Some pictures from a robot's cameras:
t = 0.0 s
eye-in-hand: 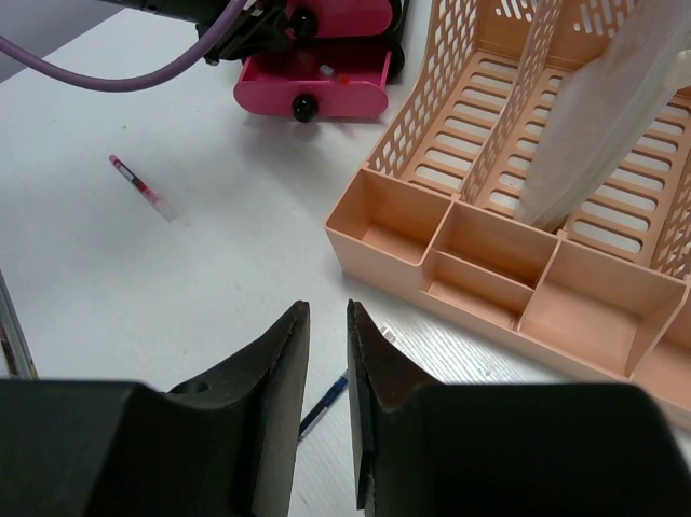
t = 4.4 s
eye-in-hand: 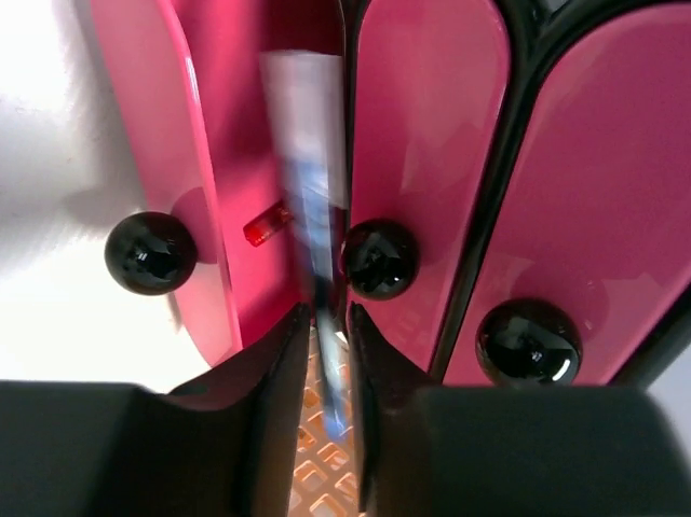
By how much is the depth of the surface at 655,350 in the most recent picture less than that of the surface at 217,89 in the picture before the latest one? 43.8 cm
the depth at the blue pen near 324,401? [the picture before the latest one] 35.7 cm
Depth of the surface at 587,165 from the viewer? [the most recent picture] 10.1 cm
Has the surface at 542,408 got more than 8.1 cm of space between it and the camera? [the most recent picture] no
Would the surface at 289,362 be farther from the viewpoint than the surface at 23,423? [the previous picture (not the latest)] yes
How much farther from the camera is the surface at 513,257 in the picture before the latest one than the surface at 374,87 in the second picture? 20.8 cm
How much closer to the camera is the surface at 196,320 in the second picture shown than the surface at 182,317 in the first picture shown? 22.2 cm
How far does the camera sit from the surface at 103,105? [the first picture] 58.0 cm
